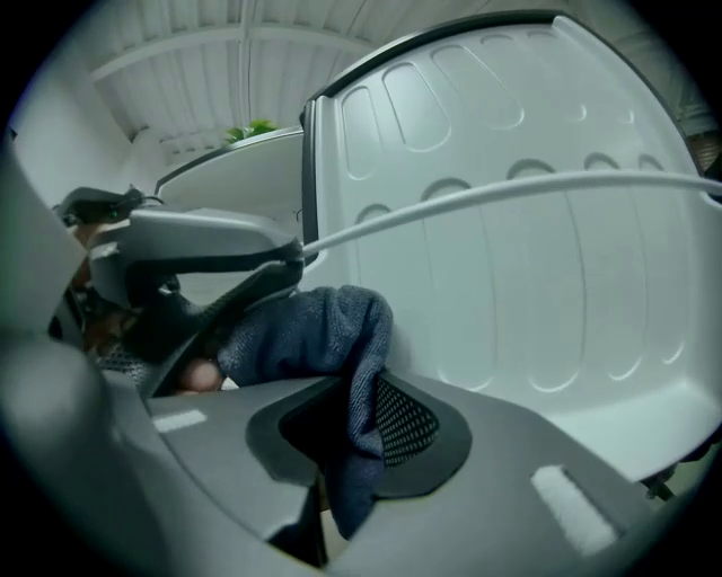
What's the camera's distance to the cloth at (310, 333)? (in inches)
3.7 in
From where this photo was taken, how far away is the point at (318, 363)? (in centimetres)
9.4 cm
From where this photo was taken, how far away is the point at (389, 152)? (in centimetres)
12.8 cm
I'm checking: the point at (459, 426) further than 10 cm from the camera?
no
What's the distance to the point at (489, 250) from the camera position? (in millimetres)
94 mm
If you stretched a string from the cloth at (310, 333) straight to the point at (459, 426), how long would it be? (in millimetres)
84 mm
